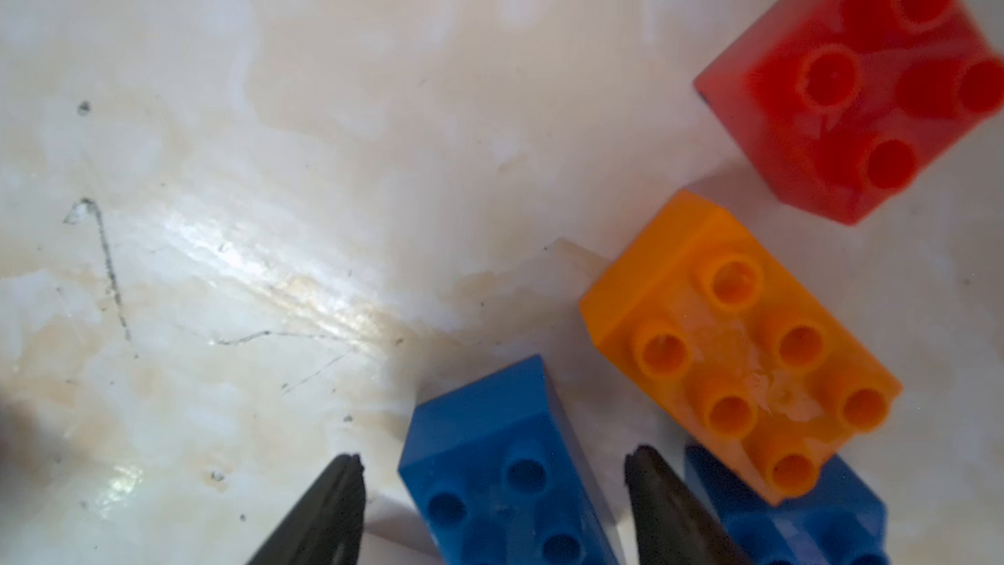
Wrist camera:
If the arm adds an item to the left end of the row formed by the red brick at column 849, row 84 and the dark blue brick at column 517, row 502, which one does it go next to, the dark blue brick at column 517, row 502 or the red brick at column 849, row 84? the dark blue brick
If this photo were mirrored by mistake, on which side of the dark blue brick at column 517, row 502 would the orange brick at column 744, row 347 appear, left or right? left
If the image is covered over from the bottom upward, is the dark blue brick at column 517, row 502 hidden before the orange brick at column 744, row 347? yes
